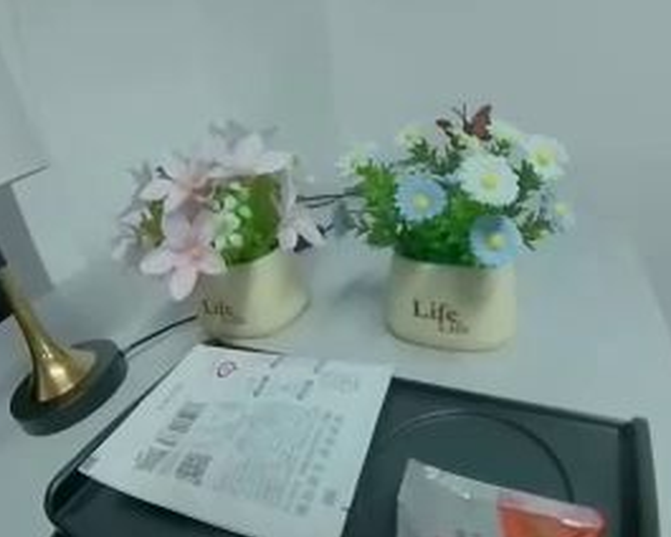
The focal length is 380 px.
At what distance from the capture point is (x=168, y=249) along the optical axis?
11.81 inches

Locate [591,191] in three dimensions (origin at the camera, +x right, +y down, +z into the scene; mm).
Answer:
(624, -225, 847)

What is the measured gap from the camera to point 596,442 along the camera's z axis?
0.122 m

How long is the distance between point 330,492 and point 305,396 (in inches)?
2.00

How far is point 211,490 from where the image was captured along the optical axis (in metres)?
0.128

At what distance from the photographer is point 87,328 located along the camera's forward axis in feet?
1.622

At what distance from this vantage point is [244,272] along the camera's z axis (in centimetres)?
36.8

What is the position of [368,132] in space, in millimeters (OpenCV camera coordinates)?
(87, -389, 1108)

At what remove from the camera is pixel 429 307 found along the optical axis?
0.998 ft

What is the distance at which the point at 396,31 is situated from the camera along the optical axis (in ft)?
3.181

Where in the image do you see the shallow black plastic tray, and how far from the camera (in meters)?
(560, 449), 0.123 meters

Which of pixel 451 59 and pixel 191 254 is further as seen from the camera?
pixel 451 59

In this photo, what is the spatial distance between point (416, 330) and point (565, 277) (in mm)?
225

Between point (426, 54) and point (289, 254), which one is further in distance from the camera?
point (426, 54)

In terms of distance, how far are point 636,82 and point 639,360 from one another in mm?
808

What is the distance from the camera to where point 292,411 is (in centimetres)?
15.9

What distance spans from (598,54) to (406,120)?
1.662 feet

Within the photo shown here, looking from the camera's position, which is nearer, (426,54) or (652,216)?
(652,216)
